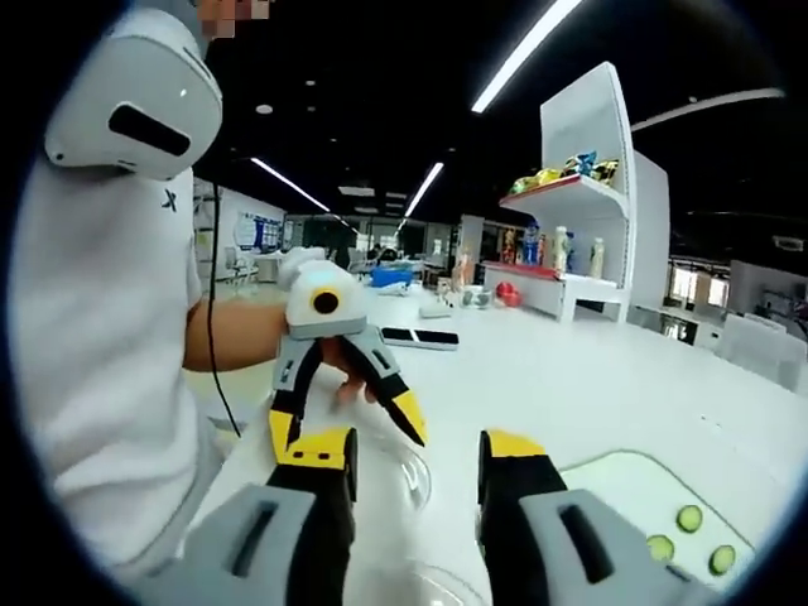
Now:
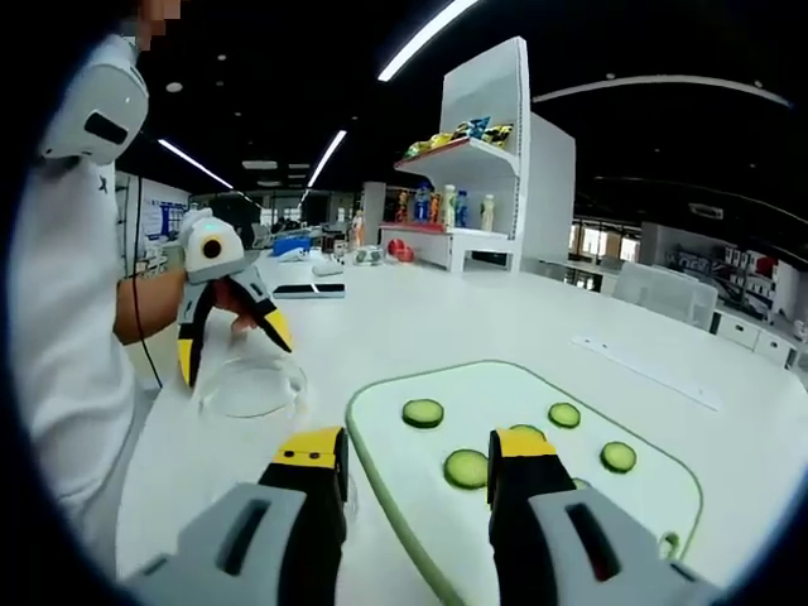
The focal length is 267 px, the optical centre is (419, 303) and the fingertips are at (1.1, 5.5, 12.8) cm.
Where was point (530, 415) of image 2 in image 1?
[660, 521]
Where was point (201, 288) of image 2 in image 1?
[306, 346]
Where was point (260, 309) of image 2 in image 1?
[386, 388]
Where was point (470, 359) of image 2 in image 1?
[604, 447]
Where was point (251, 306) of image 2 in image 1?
[373, 378]
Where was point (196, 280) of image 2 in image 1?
[300, 336]
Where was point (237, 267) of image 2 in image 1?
[355, 327]
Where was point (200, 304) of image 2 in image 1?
[303, 367]
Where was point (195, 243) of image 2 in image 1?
[302, 289]
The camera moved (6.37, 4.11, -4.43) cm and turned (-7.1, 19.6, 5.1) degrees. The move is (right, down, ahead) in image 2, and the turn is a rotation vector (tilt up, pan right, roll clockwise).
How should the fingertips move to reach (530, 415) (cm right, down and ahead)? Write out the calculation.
Same point in image 1: (660, 521)
Lens distortion: too large to triangulate
Estimated depth ≈ 20.3 cm
Right of the camera ≈ 9.6 cm
Down from the camera ≈ 9.8 cm
From the fingertips = (right, down, depth) − fingertips = (9.6, 9.8, 20.3) − (1.1, 5.5, 12.8) = (8.5, 4.3, 7.5) cm
Between the fingers? no
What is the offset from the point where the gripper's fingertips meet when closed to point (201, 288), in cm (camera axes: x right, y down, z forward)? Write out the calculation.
Same point in image 1: (306, 346)
Lens distortion: too large to triangulate
Estimated depth ≈ 19.3 cm
Right of the camera ≈ -21.1 cm
Down from the camera ≈ -1.5 cm
From the fingertips = (right, down, depth) − fingertips = (-21.1, -1.5, 19.3) − (1.1, 5.5, 12.8) = (-22.2, -7.0, 6.5) cm
Between the fingers? no
